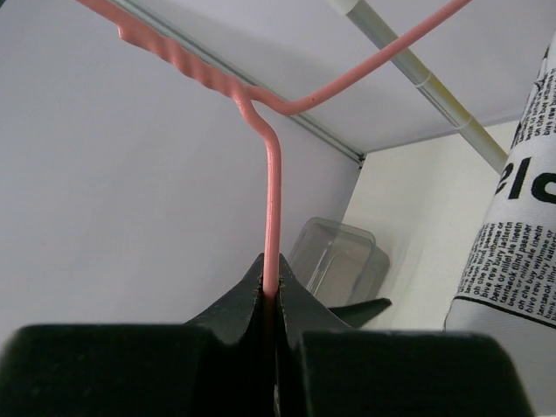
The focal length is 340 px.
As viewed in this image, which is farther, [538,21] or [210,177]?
[210,177]

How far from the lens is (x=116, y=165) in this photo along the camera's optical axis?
2.598 ft

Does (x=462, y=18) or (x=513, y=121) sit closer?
(x=462, y=18)

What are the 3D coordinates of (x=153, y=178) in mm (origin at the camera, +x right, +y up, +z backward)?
(-301, 72, -827)

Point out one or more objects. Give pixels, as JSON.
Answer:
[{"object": "pink hanger", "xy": [273, 173]}]

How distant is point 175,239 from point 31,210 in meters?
0.308

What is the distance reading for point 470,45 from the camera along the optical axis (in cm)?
56.4

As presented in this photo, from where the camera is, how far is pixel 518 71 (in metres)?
0.573

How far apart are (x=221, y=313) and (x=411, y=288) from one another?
66.6cm

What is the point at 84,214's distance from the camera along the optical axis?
2.501 feet

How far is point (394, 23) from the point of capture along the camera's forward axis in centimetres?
58.1

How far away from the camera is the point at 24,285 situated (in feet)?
2.339

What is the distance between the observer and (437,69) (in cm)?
63.8

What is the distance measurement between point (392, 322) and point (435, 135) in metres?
0.449

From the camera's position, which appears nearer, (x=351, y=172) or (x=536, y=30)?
(x=536, y=30)

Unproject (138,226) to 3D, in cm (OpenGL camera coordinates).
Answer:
(-33.2, -4.4, -81.1)

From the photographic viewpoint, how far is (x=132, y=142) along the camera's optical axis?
0.807m

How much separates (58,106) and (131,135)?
0.517 feet
